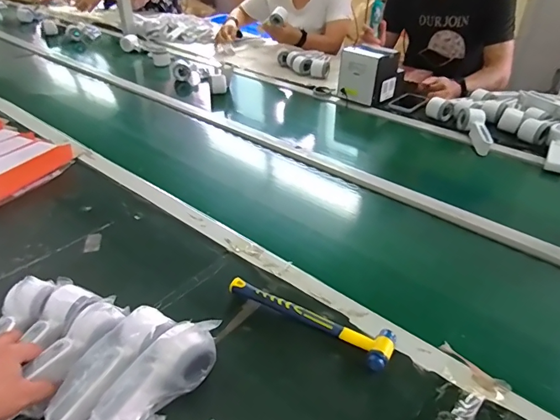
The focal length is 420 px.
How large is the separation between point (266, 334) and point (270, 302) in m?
0.047

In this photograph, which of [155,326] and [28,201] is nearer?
[155,326]

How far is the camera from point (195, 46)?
177.2 cm

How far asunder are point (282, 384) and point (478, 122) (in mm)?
843

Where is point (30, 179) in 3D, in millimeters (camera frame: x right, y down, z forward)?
(-516, -63, 876)

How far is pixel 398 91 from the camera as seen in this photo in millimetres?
1303

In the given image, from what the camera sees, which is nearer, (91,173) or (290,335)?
(290,335)

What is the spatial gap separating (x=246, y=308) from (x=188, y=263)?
14.0cm

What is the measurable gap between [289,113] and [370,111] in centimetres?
85.0

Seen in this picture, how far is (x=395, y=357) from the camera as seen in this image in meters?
0.544

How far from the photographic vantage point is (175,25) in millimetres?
1801

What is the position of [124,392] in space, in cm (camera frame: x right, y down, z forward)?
(-16.8, 19.7, 45.8)

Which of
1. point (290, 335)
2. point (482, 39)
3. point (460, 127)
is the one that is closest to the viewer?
point (290, 335)

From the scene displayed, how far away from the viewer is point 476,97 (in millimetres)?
1209

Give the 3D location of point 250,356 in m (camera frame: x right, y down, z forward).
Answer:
(-0.038, 0.193, 0.557)

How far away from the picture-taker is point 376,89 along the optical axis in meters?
1.214

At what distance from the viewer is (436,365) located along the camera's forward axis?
0.539 metres

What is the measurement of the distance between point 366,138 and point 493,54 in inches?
20.41

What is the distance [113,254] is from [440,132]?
87.9 centimetres

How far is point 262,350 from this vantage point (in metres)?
0.563

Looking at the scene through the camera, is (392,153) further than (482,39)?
Yes

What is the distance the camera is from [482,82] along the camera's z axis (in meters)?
1.327

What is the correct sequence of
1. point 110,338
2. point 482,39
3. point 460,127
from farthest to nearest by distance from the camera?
1. point 482,39
2. point 460,127
3. point 110,338
